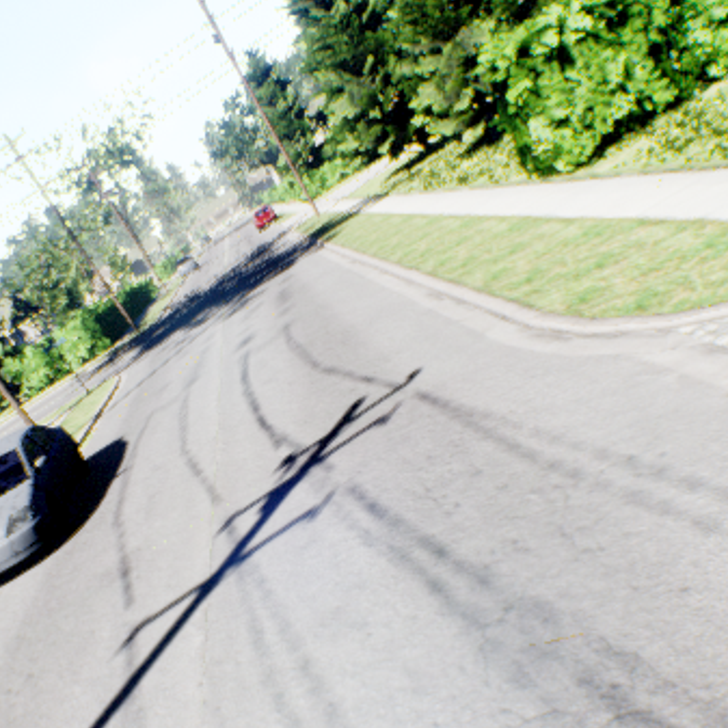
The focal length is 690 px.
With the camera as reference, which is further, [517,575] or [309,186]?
[309,186]

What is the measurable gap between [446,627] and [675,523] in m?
1.50

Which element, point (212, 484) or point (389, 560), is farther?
point (212, 484)

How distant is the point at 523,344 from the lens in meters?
8.21

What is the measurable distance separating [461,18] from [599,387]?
67.5 ft

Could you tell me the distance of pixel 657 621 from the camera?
3.78m

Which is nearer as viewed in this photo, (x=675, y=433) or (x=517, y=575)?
(x=517, y=575)

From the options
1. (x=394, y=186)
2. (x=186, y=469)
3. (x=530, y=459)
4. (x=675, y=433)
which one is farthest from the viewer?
(x=394, y=186)

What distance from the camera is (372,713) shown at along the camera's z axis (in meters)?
4.03

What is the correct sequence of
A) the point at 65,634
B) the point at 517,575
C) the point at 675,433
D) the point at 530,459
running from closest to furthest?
the point at 517,575 < the point at 675,433 < the point at 530,459 < the point at 65,634

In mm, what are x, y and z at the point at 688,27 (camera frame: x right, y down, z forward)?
(5689, -5975, 14540)

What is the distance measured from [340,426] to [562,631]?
16.6 feet

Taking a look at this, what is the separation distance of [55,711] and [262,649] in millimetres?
2402

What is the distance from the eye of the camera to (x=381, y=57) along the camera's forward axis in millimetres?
32639

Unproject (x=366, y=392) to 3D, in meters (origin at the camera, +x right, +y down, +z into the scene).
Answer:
(-0.02, 0.42, 9.46)

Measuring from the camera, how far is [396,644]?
4.50 m

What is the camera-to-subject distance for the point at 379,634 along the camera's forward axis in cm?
469

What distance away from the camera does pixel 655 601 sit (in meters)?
3.91

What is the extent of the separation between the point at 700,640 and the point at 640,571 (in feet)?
2.07

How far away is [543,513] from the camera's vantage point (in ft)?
16.7

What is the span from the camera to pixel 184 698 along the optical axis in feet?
16.5

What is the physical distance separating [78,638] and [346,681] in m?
4.06

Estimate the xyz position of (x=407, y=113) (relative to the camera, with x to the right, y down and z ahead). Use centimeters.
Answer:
(162, -1101, 3338)
